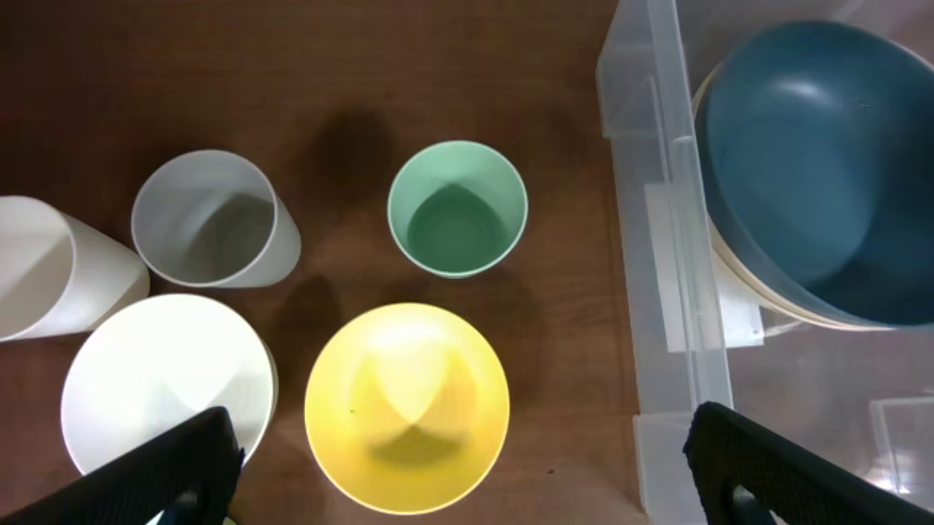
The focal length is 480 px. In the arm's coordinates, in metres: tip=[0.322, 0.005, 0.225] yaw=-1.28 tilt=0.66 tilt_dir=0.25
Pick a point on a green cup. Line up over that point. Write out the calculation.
Green cup: pixel (458, 199)
Going straight down, the gripper lands at: (455, 382)
Offset right in the picture: about 0.000 m
Offset up in the picture: about 0.127 m
Picture right, in the arm's axes = (cos(yaw), sin(yaw)) = (cos(-1.28), sin(-1.28)) = (0.287, -0.958)
Picture up, in the arm's axes = (-sin(yaw), cos(yaw)) = (0.958, 0.287)
Move = offset right * picture right + offset up * picture up = 0.000 * (0.287, -0.958) + 0.127 * (0.958, 0.287) = (0.122, 0.036) m
Target = tip + move = (0.322, 0.005) + (0.122, 0.036) = (0.444, 0.041) m
Distance to move = sqrt(0.122^2 + 0.036^2) = 0.127 m
Lined up already (within 0.02 m)? 0.127 >= 0.02, so no
